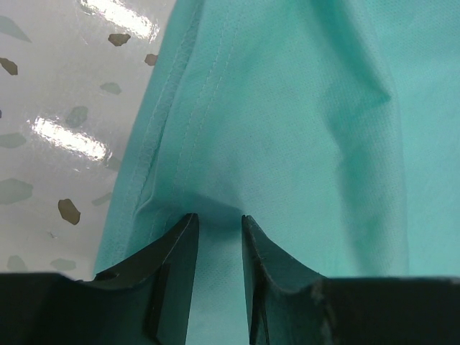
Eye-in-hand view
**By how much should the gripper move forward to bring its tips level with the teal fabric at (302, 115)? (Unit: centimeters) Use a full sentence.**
The along-axis distance from the fingertips to the teal fabric works out to 4.0 cm.

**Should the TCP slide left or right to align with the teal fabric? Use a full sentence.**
Measured against the claw, the teal fabric lies right.

